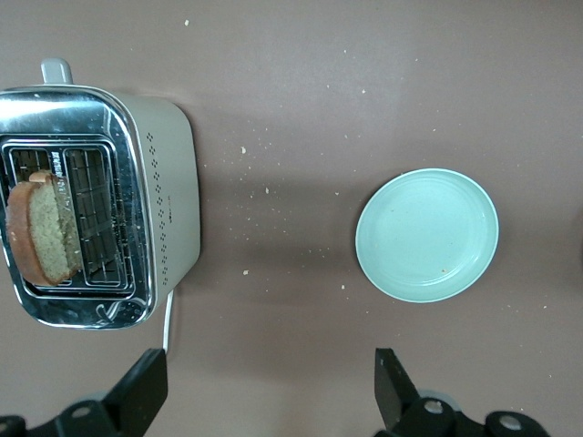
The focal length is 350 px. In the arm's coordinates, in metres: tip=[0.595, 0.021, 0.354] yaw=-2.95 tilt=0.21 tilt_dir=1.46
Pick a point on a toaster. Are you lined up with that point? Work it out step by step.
Toaster: at (101, 205)
Spot straight below the gripper: (303, 193)
Gap right in the image ≈ -0.209 m
Gap up in the image ≈ 0.020 m (measured parallel to the ground, though from here the point appears below the landing spot)
Image right, in the arm's axes = (cos(yaw), sin(yaw)) = (cos(-2.95), sin(-2.95)) = (-0.982, -0.190)
Image up, in the arm's axes = (-sin(yaw), cos(yaw)) = (0.190, -0.982)
Move = gap right × image right + gap up × image up = -0.209 × (-0.982, -0.190) + 0.020 × (0.190, -0.982) = (0.209, 0.020) m
Goal = tip + move = (0.595, 0.021) + (0.209, 0.020) = (0.804, 0.041) m
Distance to move = √(0.209² + 0.020²) = 0.210 m
Lined up (within 0.02 m)? 0.210 ≥ 0.02, so no
